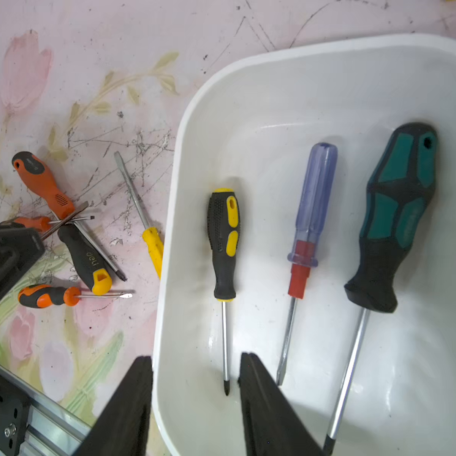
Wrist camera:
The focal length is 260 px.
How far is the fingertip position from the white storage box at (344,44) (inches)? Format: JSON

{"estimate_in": 6.5}

